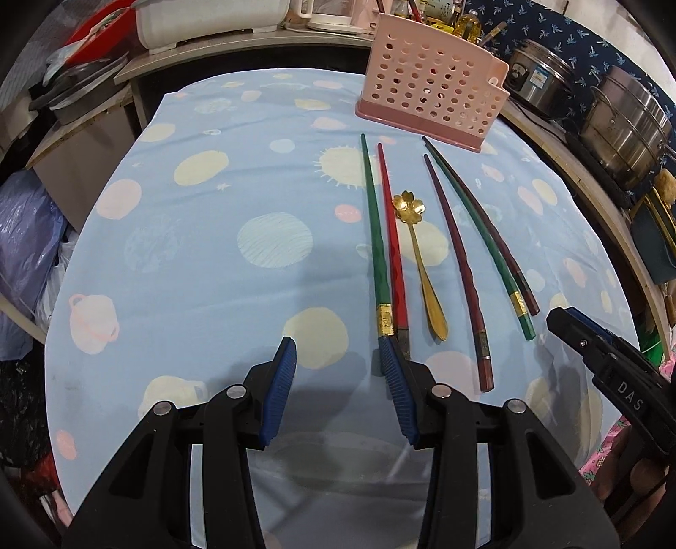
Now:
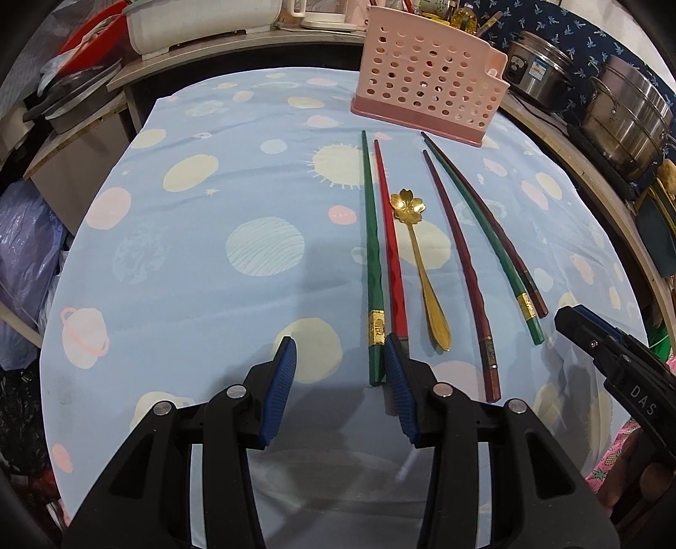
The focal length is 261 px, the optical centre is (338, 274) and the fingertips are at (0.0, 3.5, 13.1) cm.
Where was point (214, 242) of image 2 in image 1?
[225, 235]
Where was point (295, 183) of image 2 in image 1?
[303, 182]
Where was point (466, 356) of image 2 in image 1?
[461, 347]
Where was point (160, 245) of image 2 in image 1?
[173, 236]
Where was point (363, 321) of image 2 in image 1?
[370, 312]
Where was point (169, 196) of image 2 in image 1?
[180, 189]
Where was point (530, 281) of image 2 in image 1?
[523, 280]
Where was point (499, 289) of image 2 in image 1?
[493, 288]
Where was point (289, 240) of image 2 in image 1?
[298, 235]
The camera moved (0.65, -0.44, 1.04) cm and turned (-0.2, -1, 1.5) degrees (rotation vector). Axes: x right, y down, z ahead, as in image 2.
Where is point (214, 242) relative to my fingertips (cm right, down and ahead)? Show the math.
Match in image 1: (225, 235)
Lens distortion: too large to triangulate
Depth ≈ 15.3 cm
Right of the camera ≈ -8.0 cm
Down from the camera ≈ -2.0 cm
Offset = (right, down, depth) - fingertips = (-8.0, -2.0, 15.3) - (0.0, 3.5, 13.1) = (-8.0, -5.5, 2.2) cm
Between the fingers? no
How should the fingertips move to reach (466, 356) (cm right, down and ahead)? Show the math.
Match in image 1: (461, 347)
Lens distortion: large, but it has little effect on this depth
With the camera's turn undone = (461, 347) rotated by (0.2, 1, -1.5) degrees = (468, 343)
Parallax in y = 343 - 356 = -13 px
Pixels from centre = 343 - 274 = 69 px
Depth = (focal length · move down - pixels from centre · move ahead) / parallax = (261 · (-0.44) - 69 · 1.04) / (-13) = (-114.84 - 71.76) / (-13) = -186.6 / (-13) = 14.4 cm
Right of the camera ≈ 8.0 cm
Down from the camera ≈ 5.1 cm
Offset = (right, down, depth) - fingertips = (8.0, 5.1, 14.4) - (0.0, 3.5, 13.1) = (8.0, 1.6, 1.3) cm
Between the fingers? no
